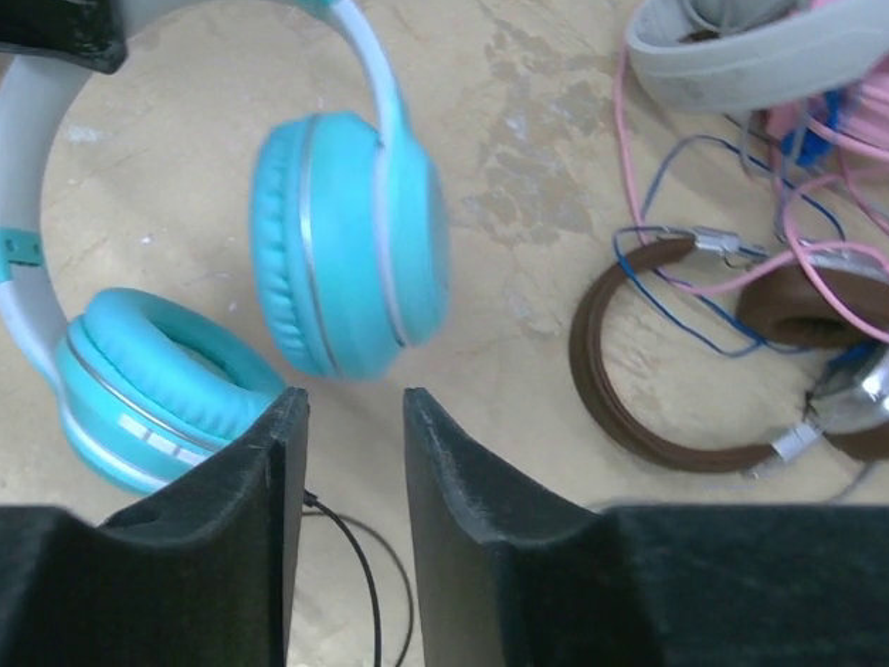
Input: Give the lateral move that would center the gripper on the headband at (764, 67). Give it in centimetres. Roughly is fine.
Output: 22 centimetres to the right to line up with the headband at (764, 67).
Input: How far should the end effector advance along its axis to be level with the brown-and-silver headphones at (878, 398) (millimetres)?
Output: About 108 millimetres along the axis.
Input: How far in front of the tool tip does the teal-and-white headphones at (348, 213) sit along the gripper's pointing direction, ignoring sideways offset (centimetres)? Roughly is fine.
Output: Looks like 6 centimetres.
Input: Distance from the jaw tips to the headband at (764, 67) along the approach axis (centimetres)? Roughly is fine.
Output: Looks like 24 centimetres.
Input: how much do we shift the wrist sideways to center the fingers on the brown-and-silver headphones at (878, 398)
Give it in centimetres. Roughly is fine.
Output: For the brown-and-silver headphones at (878, 398): 30 centimetres to the right.
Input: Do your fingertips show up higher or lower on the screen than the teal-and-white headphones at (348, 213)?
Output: In the picture, the fingertips appear lower than the teal-and-white headphones at (348, 213).
